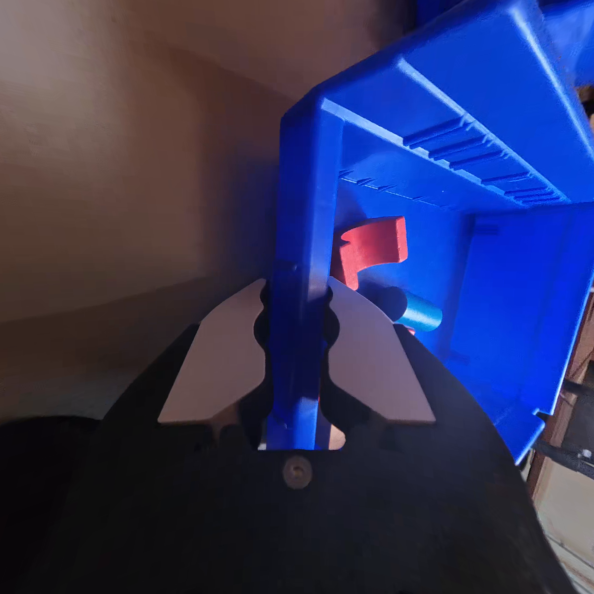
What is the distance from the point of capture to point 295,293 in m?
0.107

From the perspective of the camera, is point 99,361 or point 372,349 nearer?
point 372,349

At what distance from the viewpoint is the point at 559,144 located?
0.121 meters

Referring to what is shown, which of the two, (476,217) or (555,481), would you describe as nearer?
(476,217)

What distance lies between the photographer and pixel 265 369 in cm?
7.6

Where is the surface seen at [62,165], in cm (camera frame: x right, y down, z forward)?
(-8.7, -4.8, 9.2)

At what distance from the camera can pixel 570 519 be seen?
3298mm

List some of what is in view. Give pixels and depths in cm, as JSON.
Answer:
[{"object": "blue bin", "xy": [501, 289], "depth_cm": 27.4}, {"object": "blue cylinder block", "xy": [418, 313], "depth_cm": 19.2}, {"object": "red arch block", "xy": [369, 247], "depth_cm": 16.1}]

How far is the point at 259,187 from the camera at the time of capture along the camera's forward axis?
0.137 meters

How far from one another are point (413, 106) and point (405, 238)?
3.15 inches

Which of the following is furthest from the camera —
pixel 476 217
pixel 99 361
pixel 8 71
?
pixel 476 217

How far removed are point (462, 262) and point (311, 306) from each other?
268mm

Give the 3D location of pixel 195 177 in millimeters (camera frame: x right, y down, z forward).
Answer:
(-48, -57, 118)

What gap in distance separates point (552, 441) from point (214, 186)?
202.2 centimetres

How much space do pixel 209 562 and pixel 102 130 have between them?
0.444 ft

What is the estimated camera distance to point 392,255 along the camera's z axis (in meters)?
0.161

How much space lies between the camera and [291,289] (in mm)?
108

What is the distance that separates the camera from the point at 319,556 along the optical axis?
4.0 centimetres
